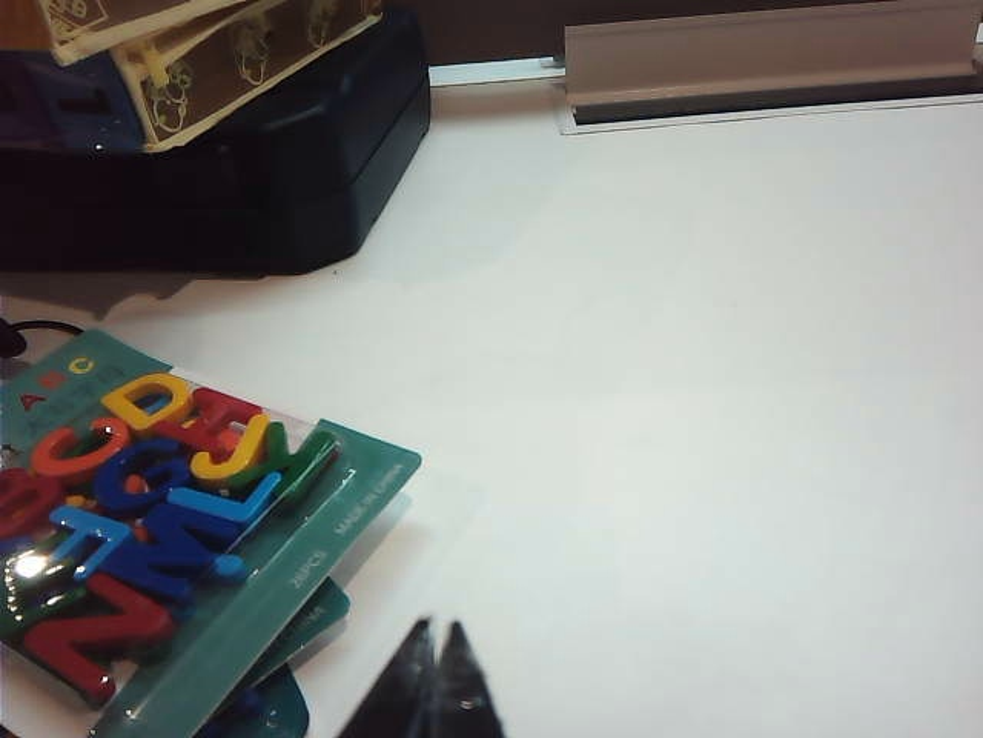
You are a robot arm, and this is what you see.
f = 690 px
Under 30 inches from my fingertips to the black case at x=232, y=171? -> Yep.
